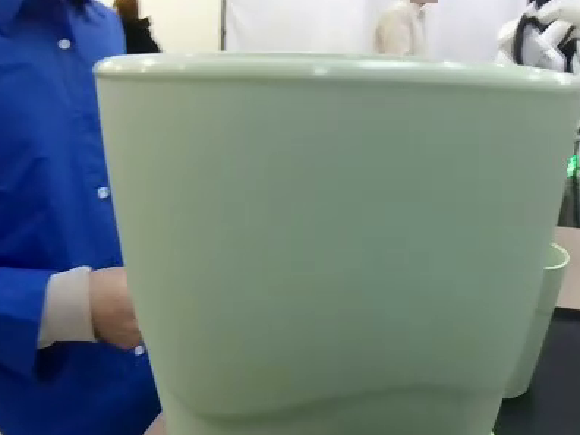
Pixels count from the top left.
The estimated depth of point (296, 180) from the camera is 0.058m.
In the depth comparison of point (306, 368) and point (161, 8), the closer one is point (306, 368).
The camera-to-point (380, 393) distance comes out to 0.070m.
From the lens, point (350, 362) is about 0.068m away.
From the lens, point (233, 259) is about 0.063m away.
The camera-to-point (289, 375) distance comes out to 0.069m.
